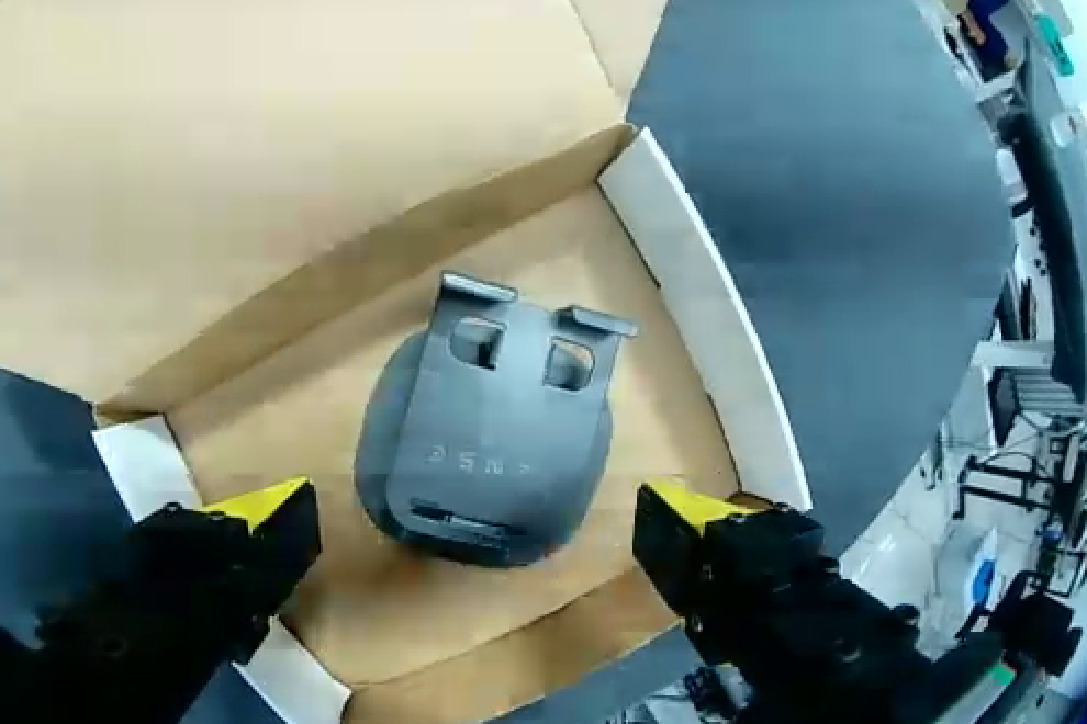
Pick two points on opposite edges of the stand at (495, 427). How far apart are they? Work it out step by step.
Physical size ≈ 7.6 cm
Edges: (372, 393), (604, 458)
Apparent size = √((604 − 372)² + (458 − 393)²) = 241 px
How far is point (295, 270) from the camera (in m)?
0.11
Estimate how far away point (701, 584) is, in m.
0.07
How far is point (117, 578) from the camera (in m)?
0.05
